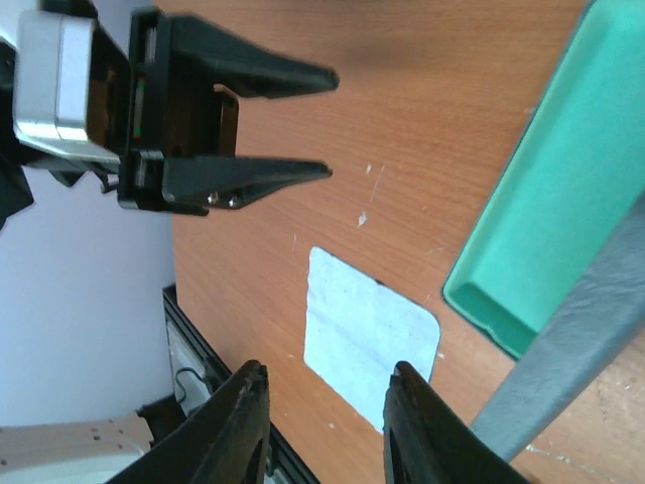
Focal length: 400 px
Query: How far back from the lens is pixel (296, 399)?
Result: Close to 17.3 inches.
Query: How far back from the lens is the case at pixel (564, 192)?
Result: Close to 7.1 inches.
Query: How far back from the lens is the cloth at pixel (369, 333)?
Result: Close to 12.4 inches.
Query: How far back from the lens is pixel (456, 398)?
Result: Close to 10.3 inches.
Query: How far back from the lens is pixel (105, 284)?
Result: Close to 27.3 inches.
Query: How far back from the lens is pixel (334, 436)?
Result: Close to 15.5 inches.
